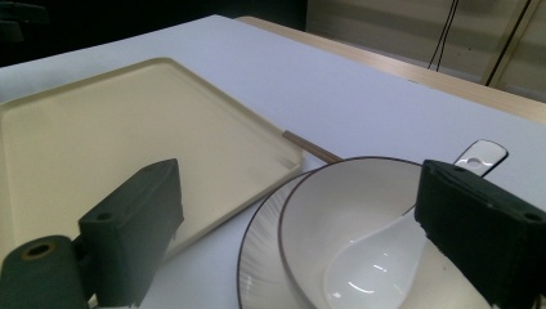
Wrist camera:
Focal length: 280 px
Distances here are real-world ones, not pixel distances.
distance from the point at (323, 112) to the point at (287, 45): 24.3cm
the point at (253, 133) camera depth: 32.4cm
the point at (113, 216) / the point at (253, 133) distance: 26.5cm
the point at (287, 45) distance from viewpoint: 53.4cm
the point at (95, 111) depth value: 38.6cm
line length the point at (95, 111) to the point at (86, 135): 5.9cm
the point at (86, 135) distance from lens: 34.3cm
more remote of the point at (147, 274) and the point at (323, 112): the point at (323, 112)
